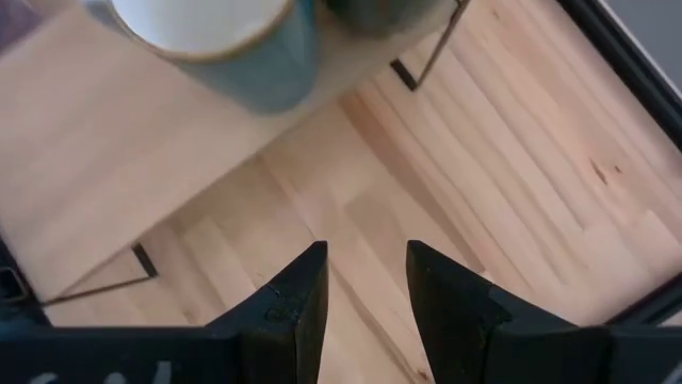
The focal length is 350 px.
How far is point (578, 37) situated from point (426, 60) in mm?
174

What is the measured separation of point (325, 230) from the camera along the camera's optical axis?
0.405 m

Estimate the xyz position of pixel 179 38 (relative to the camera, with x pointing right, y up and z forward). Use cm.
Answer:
(-6.8, 6.6, 14.7)

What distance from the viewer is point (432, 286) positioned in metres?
0.085

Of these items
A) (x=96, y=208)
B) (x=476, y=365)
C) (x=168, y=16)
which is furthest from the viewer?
(x=96, y=208)

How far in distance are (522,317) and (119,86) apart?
1.051ft

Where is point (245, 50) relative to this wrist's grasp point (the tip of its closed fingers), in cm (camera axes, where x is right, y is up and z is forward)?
(-5.1, 8.1, 4.1)

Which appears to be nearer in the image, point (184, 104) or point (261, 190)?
point (184, 104)

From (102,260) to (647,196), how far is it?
54.1cm

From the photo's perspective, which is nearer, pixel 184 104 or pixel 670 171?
pixel 184 104

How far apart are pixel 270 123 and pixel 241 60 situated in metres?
0.111

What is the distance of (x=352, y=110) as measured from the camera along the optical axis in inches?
16.19

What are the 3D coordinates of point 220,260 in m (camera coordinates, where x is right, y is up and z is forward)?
(-0.141, -0.079, 0.412)

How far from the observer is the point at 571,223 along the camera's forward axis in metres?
0.384

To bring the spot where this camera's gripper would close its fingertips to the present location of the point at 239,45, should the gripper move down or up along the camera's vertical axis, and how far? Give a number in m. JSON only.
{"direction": "up", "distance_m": 0.081}

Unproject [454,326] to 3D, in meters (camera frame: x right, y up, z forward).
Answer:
(0.024, -0.028, 0.073)

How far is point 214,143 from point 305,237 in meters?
0.174

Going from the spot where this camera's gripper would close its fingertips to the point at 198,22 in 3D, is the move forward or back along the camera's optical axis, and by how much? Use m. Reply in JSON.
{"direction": "forward", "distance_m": 0.038}

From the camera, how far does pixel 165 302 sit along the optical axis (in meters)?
0.413

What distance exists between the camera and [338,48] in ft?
0.875

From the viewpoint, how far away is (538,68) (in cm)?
39.7

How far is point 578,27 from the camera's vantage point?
396mm

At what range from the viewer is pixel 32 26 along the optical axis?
36.8 centimetres

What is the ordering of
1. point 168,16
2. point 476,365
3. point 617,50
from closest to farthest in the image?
point 476,365 < point 168,16 < point 617,50

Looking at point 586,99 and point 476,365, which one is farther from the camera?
point 586,99

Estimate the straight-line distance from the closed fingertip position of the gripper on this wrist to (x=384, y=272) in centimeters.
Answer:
29.9

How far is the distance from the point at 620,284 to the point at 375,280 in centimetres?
26.8
